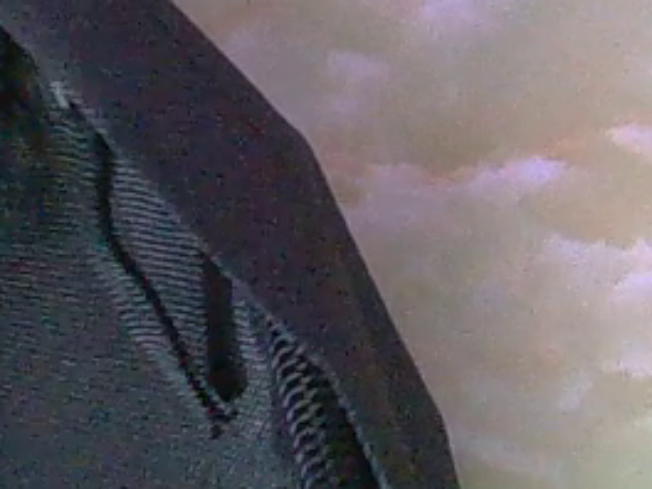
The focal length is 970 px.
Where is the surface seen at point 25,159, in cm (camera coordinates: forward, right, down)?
(19.0, -6.0, -1.7)

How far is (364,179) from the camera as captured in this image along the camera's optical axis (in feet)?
0.558

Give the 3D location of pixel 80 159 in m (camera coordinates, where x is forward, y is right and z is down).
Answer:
(0.185, -0.048, -0.017)

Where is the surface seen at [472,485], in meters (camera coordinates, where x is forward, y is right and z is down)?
(0.166, 0.025, 0.040)

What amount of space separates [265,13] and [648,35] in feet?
0.223

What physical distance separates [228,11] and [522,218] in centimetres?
6.7

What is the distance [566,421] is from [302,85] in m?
0.073

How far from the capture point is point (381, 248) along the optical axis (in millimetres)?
169

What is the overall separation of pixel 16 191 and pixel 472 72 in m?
0.094

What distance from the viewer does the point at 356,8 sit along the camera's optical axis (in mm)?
168

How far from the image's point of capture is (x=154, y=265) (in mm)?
184

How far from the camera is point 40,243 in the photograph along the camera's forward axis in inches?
7.59

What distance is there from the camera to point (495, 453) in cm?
16.4

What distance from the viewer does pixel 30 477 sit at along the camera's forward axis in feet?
0.652

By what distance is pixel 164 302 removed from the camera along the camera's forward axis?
0.185 metres

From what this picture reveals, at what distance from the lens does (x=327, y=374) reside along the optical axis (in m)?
0.127

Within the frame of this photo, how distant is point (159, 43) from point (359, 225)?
53mm
